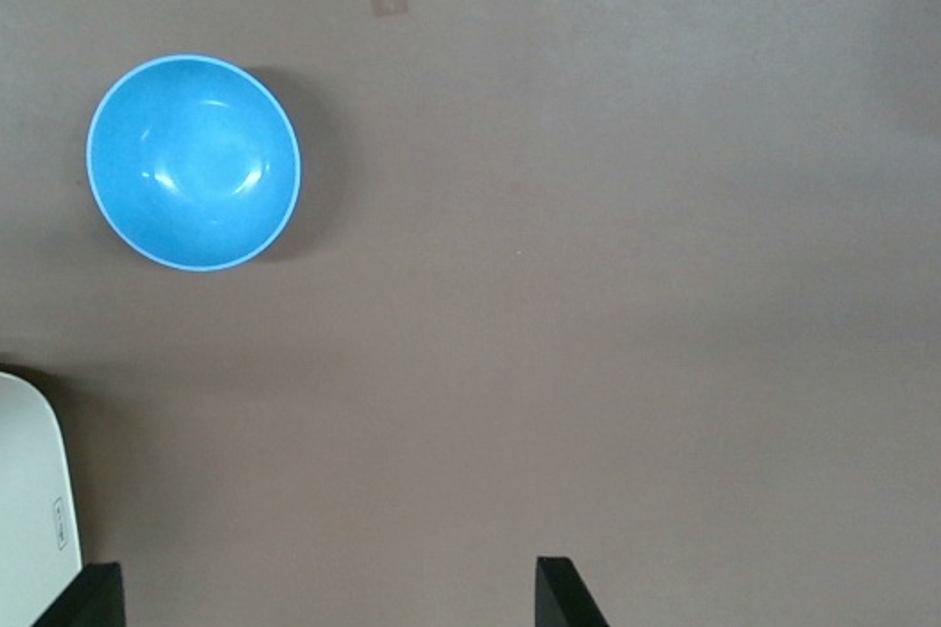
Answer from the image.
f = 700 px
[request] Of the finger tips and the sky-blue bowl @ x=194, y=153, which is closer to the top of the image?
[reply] The sky-blue bowl @ x=194, y=153.
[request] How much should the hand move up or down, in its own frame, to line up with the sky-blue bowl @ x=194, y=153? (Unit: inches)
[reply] Up: 5.6 inches.
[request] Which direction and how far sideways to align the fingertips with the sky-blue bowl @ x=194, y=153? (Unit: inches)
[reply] Left: 4.6 inches.
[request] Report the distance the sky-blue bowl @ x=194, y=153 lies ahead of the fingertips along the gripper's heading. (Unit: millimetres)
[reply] Approximately 327 millimetres.
